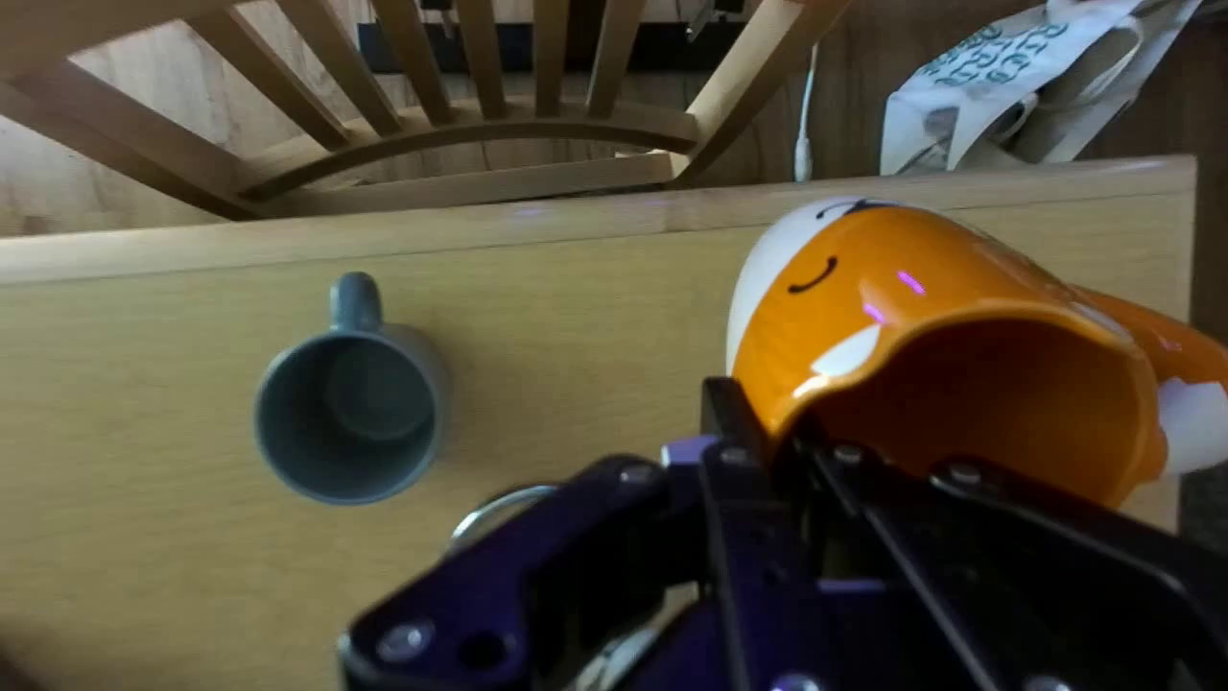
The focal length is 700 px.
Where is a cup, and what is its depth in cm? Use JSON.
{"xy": [351, 399], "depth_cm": 43.3}
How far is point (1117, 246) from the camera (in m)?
0.49
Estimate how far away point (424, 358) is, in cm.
37.9
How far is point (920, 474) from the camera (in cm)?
18.5
